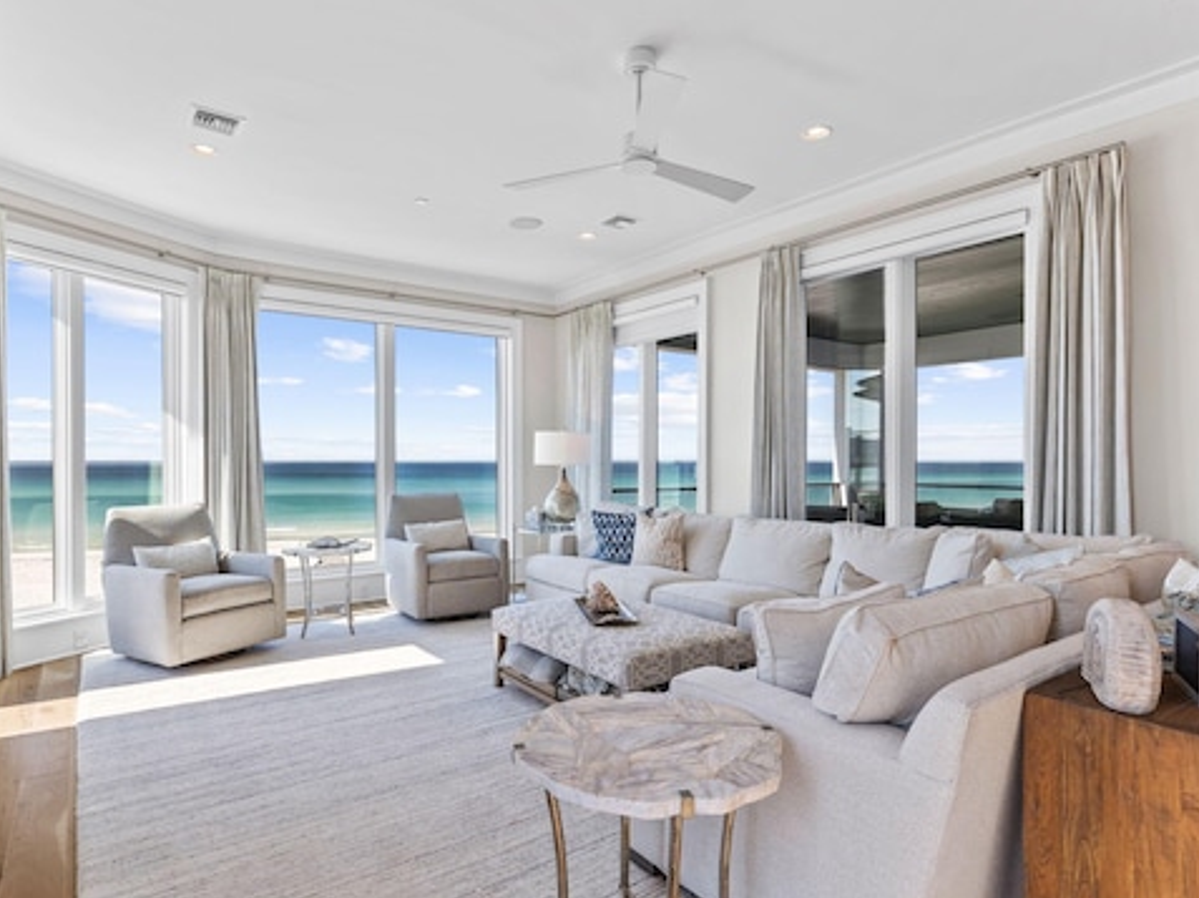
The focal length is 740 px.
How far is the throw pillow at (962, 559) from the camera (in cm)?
342.2
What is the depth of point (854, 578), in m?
2.859
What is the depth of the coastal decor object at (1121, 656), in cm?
140.9
